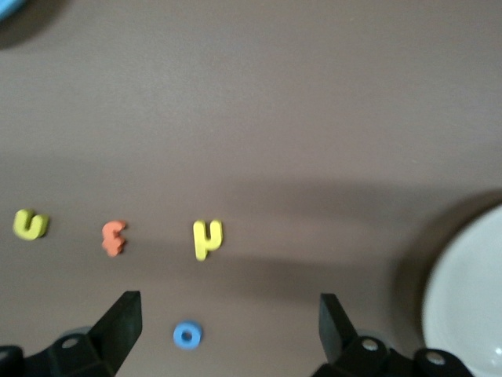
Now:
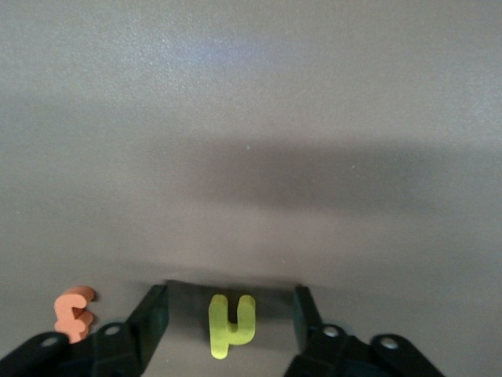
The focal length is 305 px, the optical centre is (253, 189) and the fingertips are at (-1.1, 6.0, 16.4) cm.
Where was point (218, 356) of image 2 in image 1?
[200, 258]
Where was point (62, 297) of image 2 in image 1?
[108, 224]
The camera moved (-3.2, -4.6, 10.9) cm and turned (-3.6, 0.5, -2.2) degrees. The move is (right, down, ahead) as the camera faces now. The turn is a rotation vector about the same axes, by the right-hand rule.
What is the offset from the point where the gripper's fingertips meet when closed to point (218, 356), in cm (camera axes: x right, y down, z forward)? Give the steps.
Match in image 1: (200, 258)
Lens distortion: small
Corrected for the turn = (200, 258) rotated by (3.6, -0.5, 2.2) degrees = (196, 236)
Shift in y = 236 - 356 = -120 px
Pixels from centre = 236 - 189 = 47 px
Depth = (focal length * move down - pixels from centre * move ahead) / shift = (305 * (-4.6) - 47 * 10.9) / (-120) = (-1403 - 512.3) / (-120) = -1915.3 / (-120) = 16.0 cm
Right of the camera = (x - centre x) * depth / focal length = (218 - 253) * 16.0 / 305 = -1.8 cm
Down from the camera = (y - centre y) * depth / focal length = (356 - 189) * 16.0 / 305 = 8.8 cm
Offset = (right, down, depth) - fingertips = (-1.8, 8.8, 16.0) - (-1.1, 6.0, 16.4) = (-0.7, 2.8, -0.4) cm
Between the fingers? no
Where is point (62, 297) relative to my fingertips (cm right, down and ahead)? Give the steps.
Match in image 1: (108, 224)
Lens distortion: small
Corrected for the turn = (108, 224) rotated by (3.6, -0.5, 2.2) degrees = (105, 199)
Shift in y = 199 - 297 = -98 px
Pixels from centre = 199 - 189 = 10 px
Depth = (focal length * move down - pixels from centre * move ahead) / shift = (305 * (-4.6) - 10 * 10.9) / (-98) = (-1403 - 109) / (-98) = -1512 / (-98) = 15.4 cm
Right of the camera ~ -9.8 cm
Down from the camera ~ 5.5 cm
Offset = (right, down, depth) - fingertips = (-9.8, 5.5, 15.4) - (-1.1, 6.0, 16.4) = (-8.7, -0.5, -1.0) cm
Between the fingers? no
